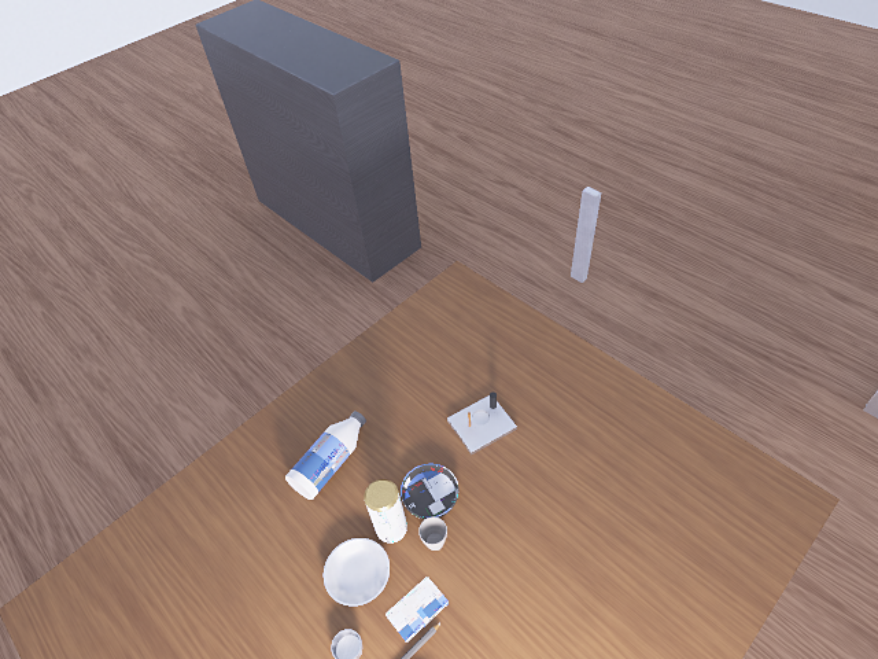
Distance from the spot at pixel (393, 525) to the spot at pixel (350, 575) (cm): 11.5 cm
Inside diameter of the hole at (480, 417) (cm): 3.4 cm
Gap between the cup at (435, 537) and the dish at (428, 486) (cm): 1.5 cm
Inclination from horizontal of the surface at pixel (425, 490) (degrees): 0°
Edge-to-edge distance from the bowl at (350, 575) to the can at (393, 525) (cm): 1.1 cm
